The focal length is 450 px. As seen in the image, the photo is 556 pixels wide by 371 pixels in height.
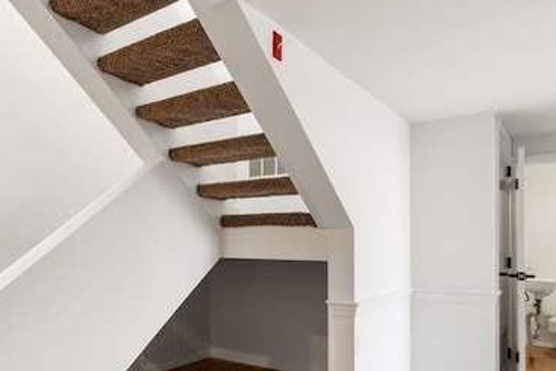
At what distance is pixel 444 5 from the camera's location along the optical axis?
6.71 feet

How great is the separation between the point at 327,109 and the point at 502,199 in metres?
2.15

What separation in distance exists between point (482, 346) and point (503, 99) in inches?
67.5

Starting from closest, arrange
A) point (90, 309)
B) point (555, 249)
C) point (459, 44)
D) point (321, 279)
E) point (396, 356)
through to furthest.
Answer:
point (90, 309) → point (459, 44) → point (396, 356) → point (321, 279) → point (555, 249)

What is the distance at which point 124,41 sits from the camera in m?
2.32

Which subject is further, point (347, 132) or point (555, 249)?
point (555, 249)

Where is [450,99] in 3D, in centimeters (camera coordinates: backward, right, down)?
(-324, 111, -55)

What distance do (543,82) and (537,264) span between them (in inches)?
129

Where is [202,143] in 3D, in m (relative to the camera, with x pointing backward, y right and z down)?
(-2.52, -0.43, -0.23)

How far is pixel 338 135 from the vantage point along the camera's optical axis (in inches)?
101

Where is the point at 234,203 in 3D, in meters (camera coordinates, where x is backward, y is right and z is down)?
(-3.27, -0.33, 0.14)

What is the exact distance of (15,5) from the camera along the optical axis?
2.08 meters

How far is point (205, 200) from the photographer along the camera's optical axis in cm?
285

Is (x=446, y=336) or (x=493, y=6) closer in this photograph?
(x=493, y=6)

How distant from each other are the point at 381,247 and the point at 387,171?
543 mm

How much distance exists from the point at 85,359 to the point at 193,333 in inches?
100

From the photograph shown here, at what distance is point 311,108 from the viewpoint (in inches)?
91.0

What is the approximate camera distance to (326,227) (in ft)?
8.88

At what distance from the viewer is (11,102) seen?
2768 mm

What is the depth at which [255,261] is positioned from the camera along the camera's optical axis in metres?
4.45

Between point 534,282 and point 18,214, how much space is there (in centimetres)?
509

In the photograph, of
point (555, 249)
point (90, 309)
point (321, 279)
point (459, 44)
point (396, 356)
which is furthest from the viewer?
point (555, 249)

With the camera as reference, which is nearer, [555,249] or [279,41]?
[279,41]
